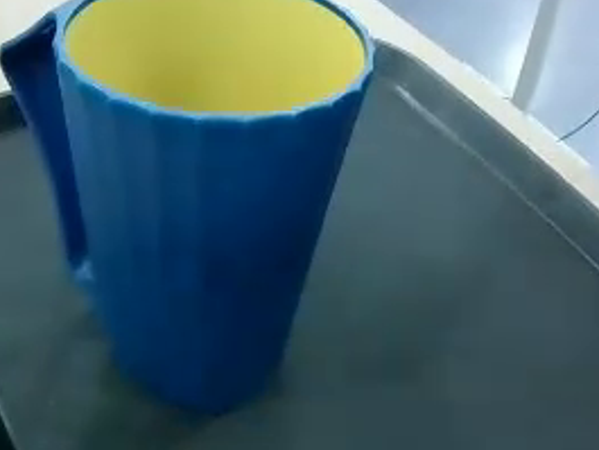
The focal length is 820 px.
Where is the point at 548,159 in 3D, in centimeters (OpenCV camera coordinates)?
(12.3, -3.4, 39.3)

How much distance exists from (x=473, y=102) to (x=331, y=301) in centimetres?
15.0

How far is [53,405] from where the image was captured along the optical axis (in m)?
0.250

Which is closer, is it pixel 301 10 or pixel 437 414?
pixel 301 10

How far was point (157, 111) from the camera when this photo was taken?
17.1 centimetres

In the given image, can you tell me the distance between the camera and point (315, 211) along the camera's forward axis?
0.692ft

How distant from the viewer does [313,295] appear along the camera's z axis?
301 mm

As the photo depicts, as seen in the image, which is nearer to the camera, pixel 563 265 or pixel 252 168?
pixel 252 168

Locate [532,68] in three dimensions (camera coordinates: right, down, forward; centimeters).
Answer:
(59.4, -40.1, 200.6)

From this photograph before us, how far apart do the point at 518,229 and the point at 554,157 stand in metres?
0.069

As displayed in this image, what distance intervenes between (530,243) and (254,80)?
15.6cm

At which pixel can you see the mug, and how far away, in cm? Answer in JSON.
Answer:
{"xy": [206, 182], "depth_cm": 18.3}

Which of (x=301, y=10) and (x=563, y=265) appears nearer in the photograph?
(x=301, y=10)

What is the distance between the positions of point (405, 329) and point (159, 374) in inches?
3.74

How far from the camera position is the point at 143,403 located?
0.256 m

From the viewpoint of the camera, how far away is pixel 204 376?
9.50 inches

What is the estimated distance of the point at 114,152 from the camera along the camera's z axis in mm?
185

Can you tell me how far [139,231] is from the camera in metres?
0.202
